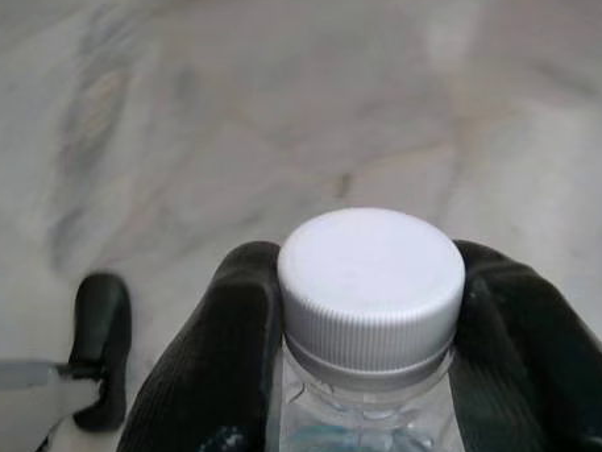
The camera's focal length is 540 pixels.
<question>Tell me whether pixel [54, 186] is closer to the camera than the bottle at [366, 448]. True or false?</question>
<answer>False</answer>
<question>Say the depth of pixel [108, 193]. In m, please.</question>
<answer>That's 0.712 m.</answer>
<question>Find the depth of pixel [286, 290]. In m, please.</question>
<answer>It's about 0.078 m away.</answer>
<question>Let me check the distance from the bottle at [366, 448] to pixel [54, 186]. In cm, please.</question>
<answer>Straight line: 72.3 cm.</answer>
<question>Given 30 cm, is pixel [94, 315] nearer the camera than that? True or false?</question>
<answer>False</answer>
